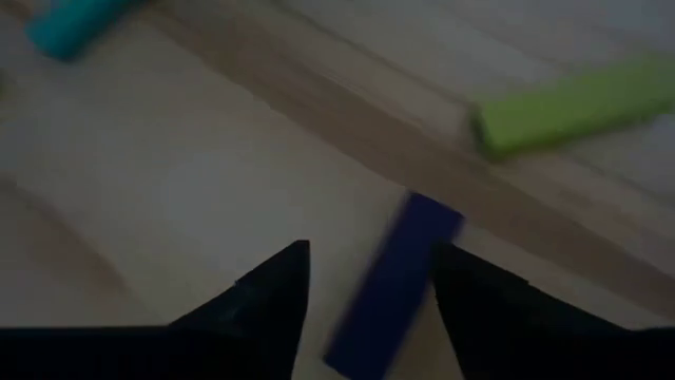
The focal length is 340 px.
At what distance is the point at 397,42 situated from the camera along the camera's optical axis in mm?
170

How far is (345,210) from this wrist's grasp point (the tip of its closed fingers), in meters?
0.047

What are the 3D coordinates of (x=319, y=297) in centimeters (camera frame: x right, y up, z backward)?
(-0.9, -4.6, -14.8)

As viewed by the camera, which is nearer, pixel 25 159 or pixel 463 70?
pixel 463 70

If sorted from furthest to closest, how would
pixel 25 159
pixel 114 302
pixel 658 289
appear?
1. pixel 25 159
2. pixel 114 302
3. pixel 658 289

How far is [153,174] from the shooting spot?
0.569 feet

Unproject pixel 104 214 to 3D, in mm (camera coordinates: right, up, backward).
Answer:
(-120, -12, -172)

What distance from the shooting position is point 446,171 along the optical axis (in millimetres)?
152

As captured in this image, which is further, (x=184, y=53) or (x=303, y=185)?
(x=184, y=53)

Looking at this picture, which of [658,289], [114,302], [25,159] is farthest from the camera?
[25,159]

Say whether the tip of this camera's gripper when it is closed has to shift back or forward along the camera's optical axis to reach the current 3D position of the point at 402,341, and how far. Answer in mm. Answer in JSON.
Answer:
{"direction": "forward", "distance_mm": 22}

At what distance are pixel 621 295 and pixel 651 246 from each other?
0.075 ft

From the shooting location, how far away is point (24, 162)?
0.187 meters

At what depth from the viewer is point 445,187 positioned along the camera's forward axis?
151 mm

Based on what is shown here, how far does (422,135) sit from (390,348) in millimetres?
92

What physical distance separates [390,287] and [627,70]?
0.429 feet

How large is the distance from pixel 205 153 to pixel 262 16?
0.081m

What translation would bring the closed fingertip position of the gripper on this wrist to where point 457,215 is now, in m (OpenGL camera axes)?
(0.037, 0.009, -0.030)

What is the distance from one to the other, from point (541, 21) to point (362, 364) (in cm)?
17.4

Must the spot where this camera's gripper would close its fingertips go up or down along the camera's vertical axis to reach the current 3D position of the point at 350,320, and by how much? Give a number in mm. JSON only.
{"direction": "down", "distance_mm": 32}

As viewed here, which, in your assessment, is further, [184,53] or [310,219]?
[184,53]

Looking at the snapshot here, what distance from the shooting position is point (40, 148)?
0.616 ft

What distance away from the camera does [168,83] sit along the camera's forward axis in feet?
0.606

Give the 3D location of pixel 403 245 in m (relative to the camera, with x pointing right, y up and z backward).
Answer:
(0.026, -0.022, -0.139)

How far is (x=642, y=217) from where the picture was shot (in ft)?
0.447

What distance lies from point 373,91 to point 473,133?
0.165 feet

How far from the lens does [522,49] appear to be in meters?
0.160
